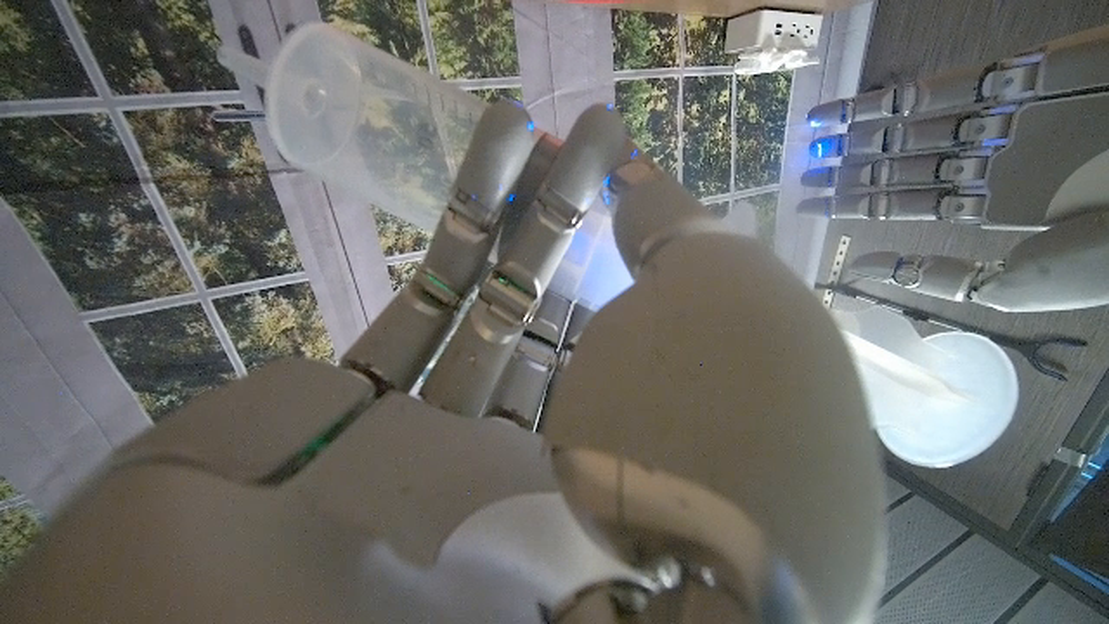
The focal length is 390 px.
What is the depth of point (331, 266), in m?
0.526
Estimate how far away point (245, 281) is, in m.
0.496
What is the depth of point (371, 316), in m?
0.569
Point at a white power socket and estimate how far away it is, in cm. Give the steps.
Position in the image: (768, 28)
Endpoints: (726, 32), (819, 27)
Span in pixels = √((819 - 726)² + (32 - 27)²) = 93 px
True span ≈ 14.6 cm
Depth = focal length · true span / span in pixels = 390 · 14.6 / 93 = 61.2 cm
